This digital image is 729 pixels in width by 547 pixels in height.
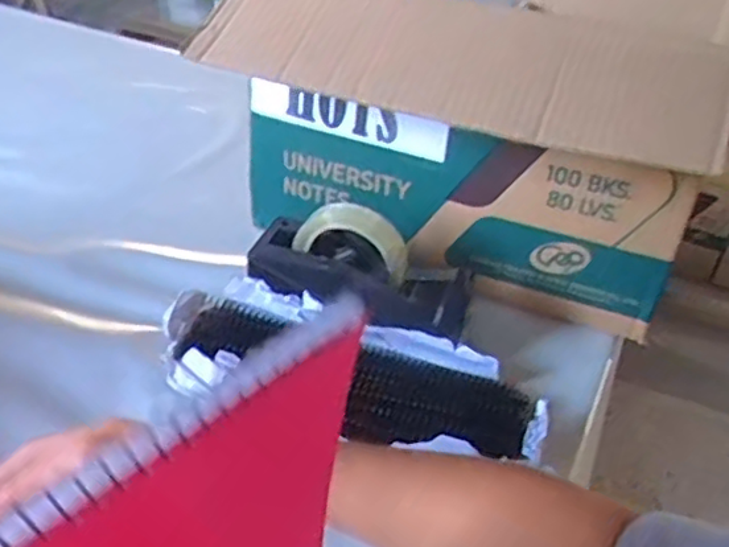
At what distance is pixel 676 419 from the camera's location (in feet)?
5.90

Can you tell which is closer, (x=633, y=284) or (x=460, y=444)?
(x=460, y=444)

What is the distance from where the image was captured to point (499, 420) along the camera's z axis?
61.6cm

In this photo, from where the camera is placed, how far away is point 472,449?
54.3 cm

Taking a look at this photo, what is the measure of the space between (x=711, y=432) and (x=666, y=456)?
0.16m

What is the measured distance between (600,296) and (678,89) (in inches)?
8.21

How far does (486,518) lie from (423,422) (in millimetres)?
227

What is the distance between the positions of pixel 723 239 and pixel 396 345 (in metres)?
1.63

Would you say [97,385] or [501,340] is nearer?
[97,385]

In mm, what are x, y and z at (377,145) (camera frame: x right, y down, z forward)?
(12, -123, 737)

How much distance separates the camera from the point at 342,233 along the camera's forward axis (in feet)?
2.19

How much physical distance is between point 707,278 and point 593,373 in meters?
1.48

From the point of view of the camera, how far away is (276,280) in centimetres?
66.7

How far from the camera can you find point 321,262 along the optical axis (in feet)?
2.18

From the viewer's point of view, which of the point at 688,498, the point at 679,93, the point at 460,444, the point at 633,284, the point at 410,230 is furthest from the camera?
the point at 688,498

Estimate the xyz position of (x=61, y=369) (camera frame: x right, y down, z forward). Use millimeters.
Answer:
(-255, 81, 642)

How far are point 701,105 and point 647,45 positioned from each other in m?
0.10

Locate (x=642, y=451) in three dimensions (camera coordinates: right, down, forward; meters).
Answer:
(0.620, 0.396, 1.704)

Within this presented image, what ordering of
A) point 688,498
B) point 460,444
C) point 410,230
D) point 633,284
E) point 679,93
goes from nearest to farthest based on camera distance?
point 460,444, point 679,93, point 633,284, point 410,230, point 688,498

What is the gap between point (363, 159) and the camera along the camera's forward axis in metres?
0.76

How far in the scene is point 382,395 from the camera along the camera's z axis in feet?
2.05

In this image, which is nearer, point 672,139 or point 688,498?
point 672,139

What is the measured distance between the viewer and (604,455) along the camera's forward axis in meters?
1.70
